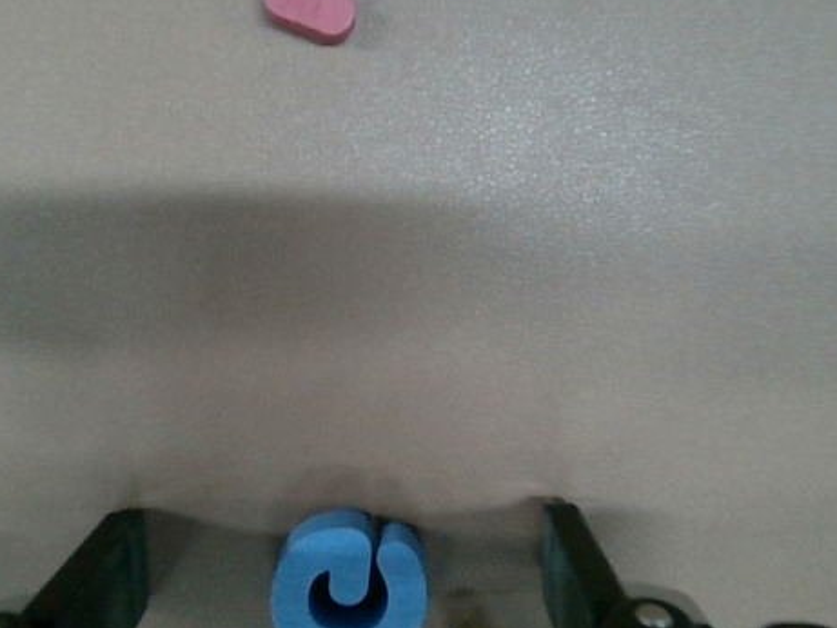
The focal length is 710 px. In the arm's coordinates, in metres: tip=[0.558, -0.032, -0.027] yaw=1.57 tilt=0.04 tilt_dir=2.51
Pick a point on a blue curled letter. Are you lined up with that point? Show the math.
Blue curled letter: pixel (349, 588)
Going straight down, the gripper lands at: (346, 519)
Error right in the image ≈ 0.001 m
Error up in the image ≈ -0.003 m
Image right, in the arm's axes = (cos(yaw), sin(yaw)) = (cos(1.57), sin(1.57)) = (0.001, 1.000)
Image up, in the arm's axes = (-sin(yaw), cos(yaw)) = (-1.000, 0.001)
Move = error right × image right + error up × image up = 0.001 × (0.001, 1.000) + (-0.003) × (-1.000, 0.001) = (0.003, 0.001) m
New position = tip + move = (0.558, -0.032) + (0.003, 0.001) = (0.561, -0.031) m
Length of the move = √(0.003² + 0.001²) = 0.003 m
Lined up (within 0.02 m)? 0.003 < 0.02, so yes
